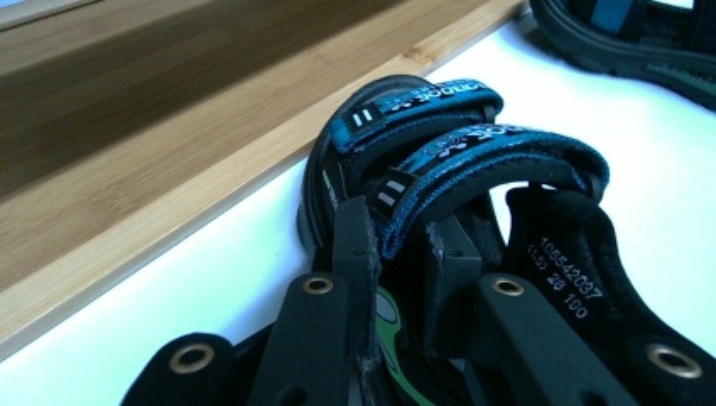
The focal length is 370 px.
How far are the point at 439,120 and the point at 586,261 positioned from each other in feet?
0.203

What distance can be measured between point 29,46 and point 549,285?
31.0 cm

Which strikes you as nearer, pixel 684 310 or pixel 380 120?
pixel 380 120

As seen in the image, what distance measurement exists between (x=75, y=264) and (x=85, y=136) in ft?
0.259

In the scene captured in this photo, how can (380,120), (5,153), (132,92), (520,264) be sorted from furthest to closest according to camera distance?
(132,92) > (5,153) > (380,120) > (520,264)

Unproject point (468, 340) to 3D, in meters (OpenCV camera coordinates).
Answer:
(0.022, 0.027, 0.073)

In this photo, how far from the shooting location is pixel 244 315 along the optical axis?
14.9 centimetres

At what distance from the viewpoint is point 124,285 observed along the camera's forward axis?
15.2 cm

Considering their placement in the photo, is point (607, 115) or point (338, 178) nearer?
point (338, 178)

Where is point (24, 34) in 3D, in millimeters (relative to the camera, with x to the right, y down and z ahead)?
(-214, -108, 234)

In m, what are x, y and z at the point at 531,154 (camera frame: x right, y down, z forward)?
(0.042, -0.012, 0.089)

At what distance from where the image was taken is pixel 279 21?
264 millimetres

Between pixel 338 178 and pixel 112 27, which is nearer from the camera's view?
pixel 338 178

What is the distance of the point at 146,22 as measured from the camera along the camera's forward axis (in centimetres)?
25.1

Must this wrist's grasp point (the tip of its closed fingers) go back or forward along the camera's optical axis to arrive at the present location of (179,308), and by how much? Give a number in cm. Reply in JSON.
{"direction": "forward", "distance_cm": 3.5}

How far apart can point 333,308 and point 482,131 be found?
6.0 cm

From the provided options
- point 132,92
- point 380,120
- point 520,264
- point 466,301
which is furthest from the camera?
point 132,92

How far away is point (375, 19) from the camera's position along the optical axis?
0.898ft

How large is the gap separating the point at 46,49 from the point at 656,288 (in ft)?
1.192

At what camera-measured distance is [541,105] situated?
0.237 metres

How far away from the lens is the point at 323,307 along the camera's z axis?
64 mm

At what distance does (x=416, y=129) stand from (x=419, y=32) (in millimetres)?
179

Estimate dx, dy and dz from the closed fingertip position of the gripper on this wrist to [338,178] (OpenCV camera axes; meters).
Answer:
(-0.016, -0.016, 0.011)

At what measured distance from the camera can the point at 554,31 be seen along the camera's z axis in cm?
25.1

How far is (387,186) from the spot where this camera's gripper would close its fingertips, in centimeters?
2.3

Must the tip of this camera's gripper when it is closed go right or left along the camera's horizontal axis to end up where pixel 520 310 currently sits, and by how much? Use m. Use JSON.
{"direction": "right", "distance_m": 0.018}

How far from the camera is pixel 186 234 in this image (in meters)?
0.165
